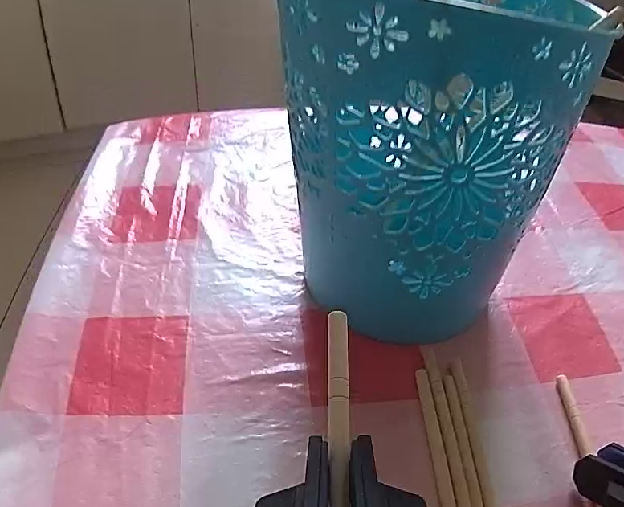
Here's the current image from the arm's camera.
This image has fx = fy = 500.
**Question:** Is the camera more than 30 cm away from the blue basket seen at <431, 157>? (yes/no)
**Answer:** no

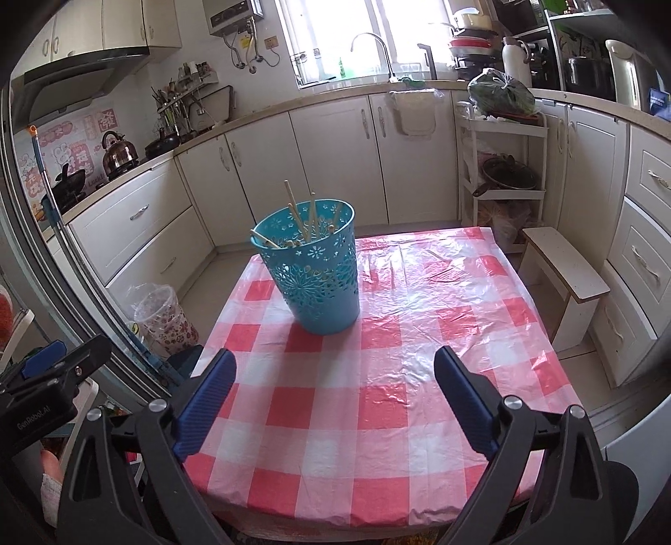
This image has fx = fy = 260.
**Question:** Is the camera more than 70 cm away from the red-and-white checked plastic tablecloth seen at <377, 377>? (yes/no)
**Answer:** no

